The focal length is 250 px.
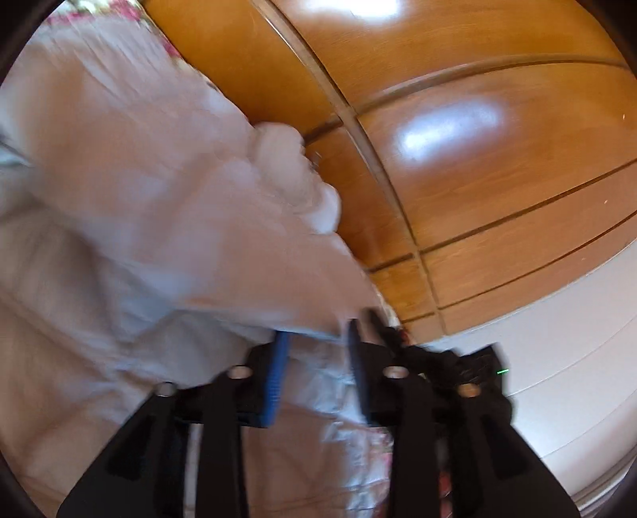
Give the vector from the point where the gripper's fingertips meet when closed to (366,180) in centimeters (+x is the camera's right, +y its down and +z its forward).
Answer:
(7.9, -17.3, 24.6)

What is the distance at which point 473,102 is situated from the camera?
246mm

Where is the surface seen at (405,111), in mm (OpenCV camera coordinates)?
(123, -216, 281)

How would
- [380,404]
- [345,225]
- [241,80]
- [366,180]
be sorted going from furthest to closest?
[345,225] > [366,180] > [241,80] > [380,404]

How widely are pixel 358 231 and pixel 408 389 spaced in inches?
16.37

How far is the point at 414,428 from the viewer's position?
4.8 cm

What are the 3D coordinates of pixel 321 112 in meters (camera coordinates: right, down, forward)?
(0.006, -0.210, 0.293)

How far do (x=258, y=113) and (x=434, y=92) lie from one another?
0.815 ft

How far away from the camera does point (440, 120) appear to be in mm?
281

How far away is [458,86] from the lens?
0.233 metres

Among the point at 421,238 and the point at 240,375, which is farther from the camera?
the point at 421,238

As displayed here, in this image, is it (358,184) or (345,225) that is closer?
(358,184)

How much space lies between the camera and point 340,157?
34.7 cm

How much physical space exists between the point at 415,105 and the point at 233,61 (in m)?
0.254

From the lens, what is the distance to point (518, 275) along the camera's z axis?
0.536 metres

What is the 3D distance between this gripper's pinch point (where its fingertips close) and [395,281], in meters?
0.491

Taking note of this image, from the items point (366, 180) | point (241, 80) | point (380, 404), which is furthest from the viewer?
point (366, 180)

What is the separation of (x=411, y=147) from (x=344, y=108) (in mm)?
118

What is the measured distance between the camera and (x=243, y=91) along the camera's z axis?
26.2 centimetres

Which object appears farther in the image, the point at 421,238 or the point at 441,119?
the point at 421,238

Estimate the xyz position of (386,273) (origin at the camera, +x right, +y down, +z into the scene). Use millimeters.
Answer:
(163, 18, 562)

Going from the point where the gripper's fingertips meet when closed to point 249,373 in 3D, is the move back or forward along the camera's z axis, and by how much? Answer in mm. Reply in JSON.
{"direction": "back", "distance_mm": 56}

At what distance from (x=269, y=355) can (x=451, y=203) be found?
1.428ft

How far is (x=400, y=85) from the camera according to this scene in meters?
0.250

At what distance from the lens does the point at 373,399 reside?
65 millimetres

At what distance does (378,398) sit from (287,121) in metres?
0.343

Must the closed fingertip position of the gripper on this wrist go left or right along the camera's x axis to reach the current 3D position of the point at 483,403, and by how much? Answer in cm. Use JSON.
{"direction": "right", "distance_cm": 5.0}
